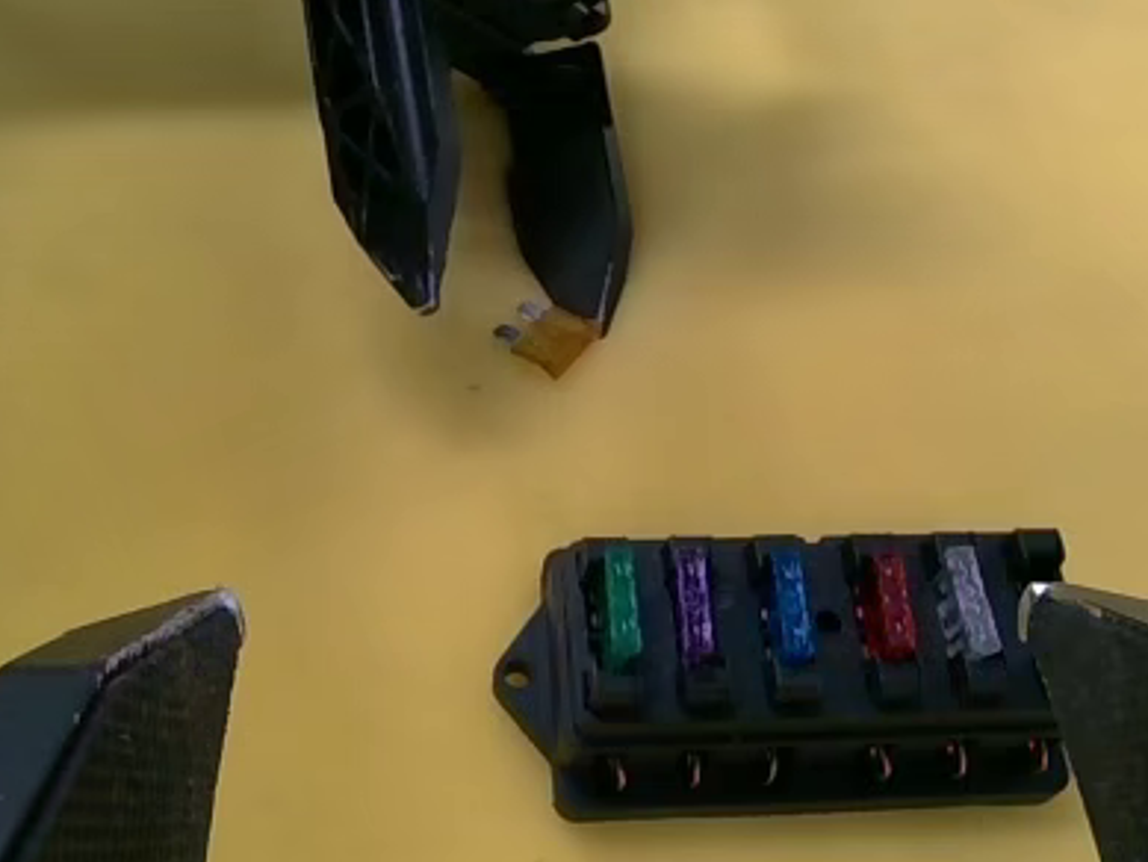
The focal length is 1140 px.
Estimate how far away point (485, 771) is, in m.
0.211
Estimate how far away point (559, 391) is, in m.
0.246
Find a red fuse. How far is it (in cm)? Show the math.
Location: (883, 591)
Opposite edges: (877, 555), (895, 663)
Size in pixels = √((895 − 877)² + (663 − 555)²) = 109 px
Real size ≈ 1.9 cm
Depth = focal length × real size ÷ size in pixels = 1140 × 1.9 ÷ 109 = 19.9 cm
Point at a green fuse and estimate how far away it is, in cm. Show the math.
Location: (624, 645)
Opposite edges: (622, 550), (622, 671)
Size in pixels = 671 − 550 = 121 px
Real size ≈ 2.1 cm
Depth = focal length × real size ÷ size in pixels = 1140 × 2.1 ÷ 121 = 19.8 cm
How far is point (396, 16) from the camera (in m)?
0.213
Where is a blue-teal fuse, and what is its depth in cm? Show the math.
Location: (792, 630)
Opposite edges: (780, 552), (797, 666)
Size in pixels = √((797 − 780)² + (666 − 552)²) = 115 px
Real size ≈ 2.1 cm
Depth = focal length × real size ÷ size in pixels = 1140 × 2.1 ÷ 115 = 20.8 cm
